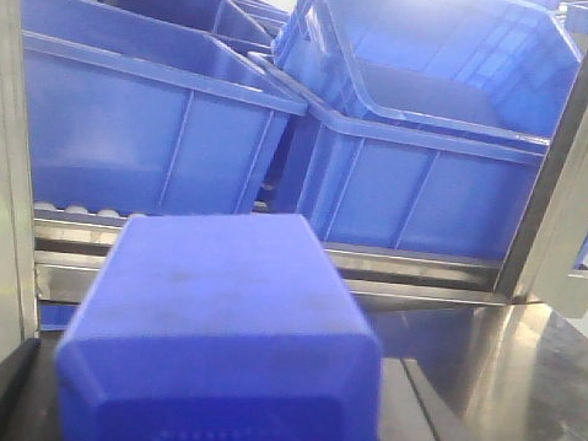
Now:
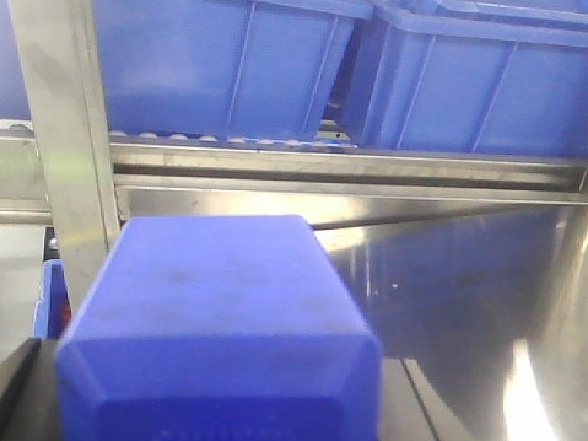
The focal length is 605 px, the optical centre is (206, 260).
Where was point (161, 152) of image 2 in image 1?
[88, 229]
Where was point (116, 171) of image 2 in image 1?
[37, 246]
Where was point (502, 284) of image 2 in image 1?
hidden
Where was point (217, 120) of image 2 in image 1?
[150, 198]
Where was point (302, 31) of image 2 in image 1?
[238, 121]
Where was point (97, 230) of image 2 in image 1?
[12, 309]
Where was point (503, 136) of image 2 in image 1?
[424, 236]
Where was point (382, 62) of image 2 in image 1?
[313, 157]
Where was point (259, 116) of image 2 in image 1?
[192, 197]
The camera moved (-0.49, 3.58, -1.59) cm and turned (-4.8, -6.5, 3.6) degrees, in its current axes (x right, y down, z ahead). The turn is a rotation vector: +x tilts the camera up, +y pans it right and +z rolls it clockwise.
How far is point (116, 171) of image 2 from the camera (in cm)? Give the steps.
Same point in image 1: (37, 246)
Lens distortion: small
Corrected for the turn = (37, 246) rotated by (4.8, 6.5, -3.6) degrees = (106, 204)
Shift in y = 204 - 171 = 33 px
Pixels from centre = 204 - 260 = -56 px
Depth = (focal length · move down - pixels from centre · move ahead) / shift = (605 · 3.58 - (-56) · (-1.59)) / 33 = (2165.9 - 89.04) / 33 = 2076.86 / 33 = 62.9 cm
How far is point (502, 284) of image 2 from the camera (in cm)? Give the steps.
Same point in image 1: hidden, so can't triangulate
Depth ≈ 57.5 cm
